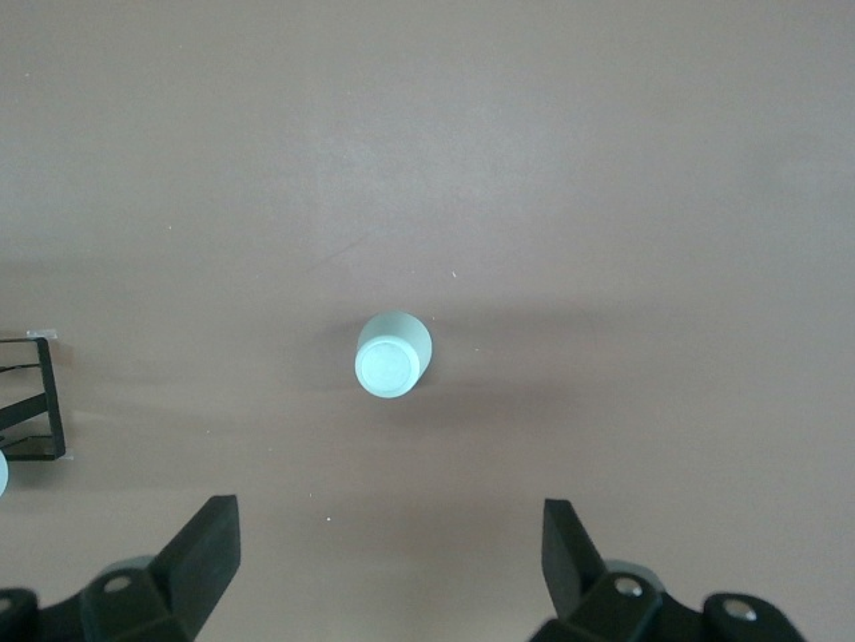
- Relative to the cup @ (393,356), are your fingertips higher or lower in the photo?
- In the photo, the fingertips appear lower than the cup @ (393,356).
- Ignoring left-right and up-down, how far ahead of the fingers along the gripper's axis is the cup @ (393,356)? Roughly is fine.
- That'd be 28 centimetres.
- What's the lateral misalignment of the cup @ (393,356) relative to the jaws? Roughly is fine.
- 2 centimetres to the left to line up with the cup @ (393,356).
